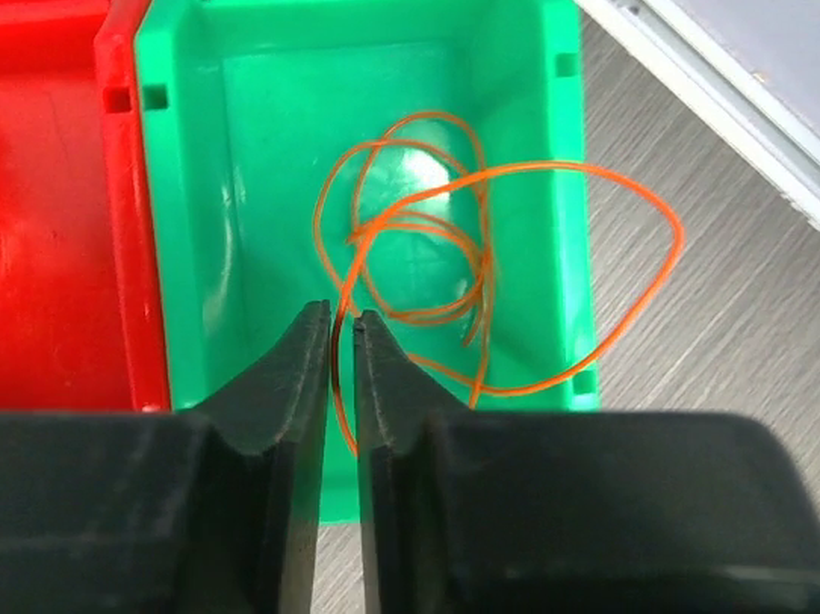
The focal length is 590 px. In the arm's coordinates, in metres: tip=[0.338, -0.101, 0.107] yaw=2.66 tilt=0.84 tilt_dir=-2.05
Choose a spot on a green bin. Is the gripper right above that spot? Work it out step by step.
Green bin: pixel (279, 61)
Where the gripper would land: (344, 289)
Gap right in the image ≈ -0.026 m
Gap up in the image ≈ 0.089 m
Image right, in the arm's axes = (cos(yaw), sin(yaw)) = (cos(2.66), sin(2.66)) = (-0.886, 0.463)
Image up, in the arm's axes = (-sin(yaw), cos(yaw)) = (-0.463, -0.886)
Move = gap right × image right + gap up × image up = -0.026 × (-0.886, 0.463) + 0.089 × (-0.463, -0.886) = (-0.018, -0.091) m
Target = tip + move = (0.338, -0.101) + (-0.018, -0.091) = (0.320, -0.192) m
Distance to move = √((-0.018)² + (-0.091)²) = 0.093 m
Lined up (within 0.02 m)? 0.093 ≥ 0.02, so no
